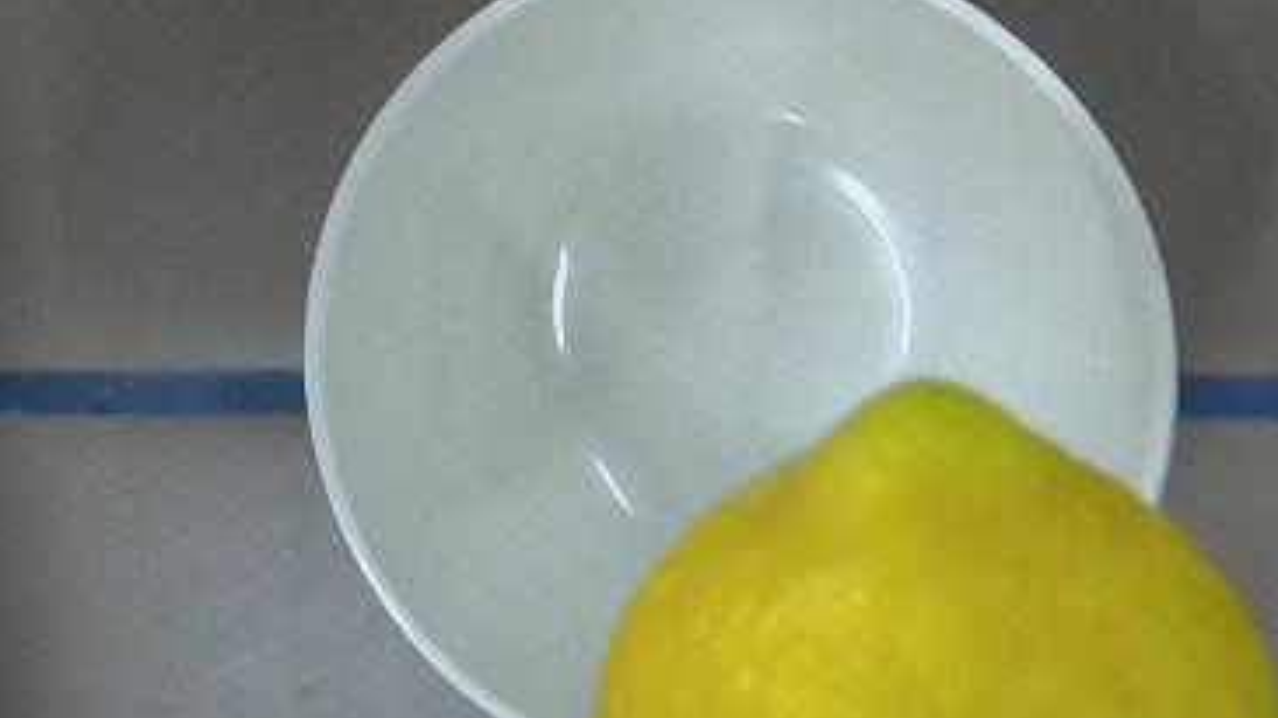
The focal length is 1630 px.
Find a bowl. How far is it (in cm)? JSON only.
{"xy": [702, 190], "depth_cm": 34.2}
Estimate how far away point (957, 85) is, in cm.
30.0
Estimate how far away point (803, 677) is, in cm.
12.7
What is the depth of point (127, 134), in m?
0.356
